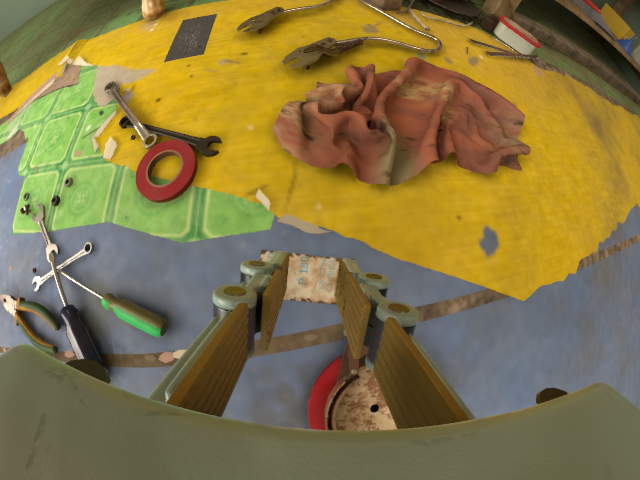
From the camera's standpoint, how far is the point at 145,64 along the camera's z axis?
13.97 inches

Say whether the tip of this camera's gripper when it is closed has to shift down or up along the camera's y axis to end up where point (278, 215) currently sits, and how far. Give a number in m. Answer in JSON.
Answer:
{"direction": "up", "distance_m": 0.059}

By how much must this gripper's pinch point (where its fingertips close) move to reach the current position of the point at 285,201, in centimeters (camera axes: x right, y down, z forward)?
(-3.4, -7.6, 11.2)

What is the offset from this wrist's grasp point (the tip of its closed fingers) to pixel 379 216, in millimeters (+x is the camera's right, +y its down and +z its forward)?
(74, -59, 117)

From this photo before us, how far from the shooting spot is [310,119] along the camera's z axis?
1.091 feet

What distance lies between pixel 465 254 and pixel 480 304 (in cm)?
6.7

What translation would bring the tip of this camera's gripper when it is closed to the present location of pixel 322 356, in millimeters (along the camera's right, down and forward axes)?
(8, 89, 73)

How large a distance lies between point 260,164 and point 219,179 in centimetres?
5.3

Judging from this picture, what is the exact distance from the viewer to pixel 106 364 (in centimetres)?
24.0

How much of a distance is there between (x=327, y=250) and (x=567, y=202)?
45.7cm

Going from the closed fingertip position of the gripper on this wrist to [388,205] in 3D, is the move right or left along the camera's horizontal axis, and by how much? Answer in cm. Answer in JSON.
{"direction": "right", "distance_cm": 8.6}

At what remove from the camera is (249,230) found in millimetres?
297

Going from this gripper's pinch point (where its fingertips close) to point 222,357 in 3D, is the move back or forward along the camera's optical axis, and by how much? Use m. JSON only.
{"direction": "back", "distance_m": 0.114}

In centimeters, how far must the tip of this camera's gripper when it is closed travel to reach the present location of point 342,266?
2.5

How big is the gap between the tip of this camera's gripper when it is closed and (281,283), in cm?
3.3

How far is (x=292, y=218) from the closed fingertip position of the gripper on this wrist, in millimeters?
123

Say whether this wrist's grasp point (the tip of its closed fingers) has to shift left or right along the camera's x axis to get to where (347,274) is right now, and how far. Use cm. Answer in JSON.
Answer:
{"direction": "right", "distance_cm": 2.3}

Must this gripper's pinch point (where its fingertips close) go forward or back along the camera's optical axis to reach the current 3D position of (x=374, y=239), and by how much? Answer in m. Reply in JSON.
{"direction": "forward", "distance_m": 0.109}

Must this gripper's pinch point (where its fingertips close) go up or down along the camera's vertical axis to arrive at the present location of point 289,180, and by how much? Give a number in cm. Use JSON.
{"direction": "up", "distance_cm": 10.2}

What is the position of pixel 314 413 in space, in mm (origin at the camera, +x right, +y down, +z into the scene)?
(-6, 176, 242)
